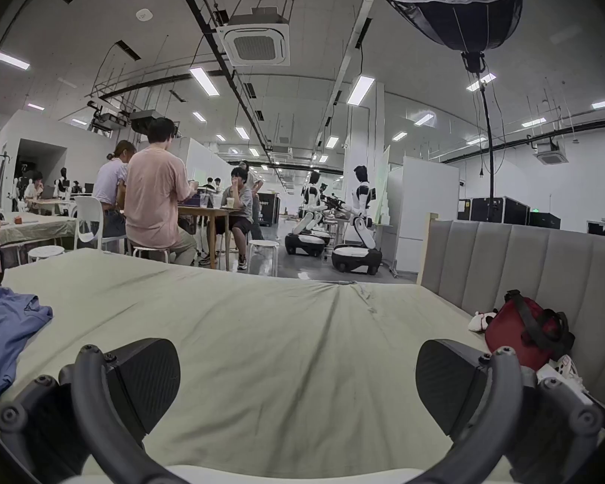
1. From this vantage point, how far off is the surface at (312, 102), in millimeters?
The depth is 6328 millimeters.
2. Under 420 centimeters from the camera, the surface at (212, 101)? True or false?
False.
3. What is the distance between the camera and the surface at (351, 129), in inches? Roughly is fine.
Estimated at 214 inches.
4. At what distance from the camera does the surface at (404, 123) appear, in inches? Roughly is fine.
Maybe 247 inches.
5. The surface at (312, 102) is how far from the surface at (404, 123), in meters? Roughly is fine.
~3.39 meters
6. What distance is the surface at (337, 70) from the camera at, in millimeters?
4568 millimeters, roughly.
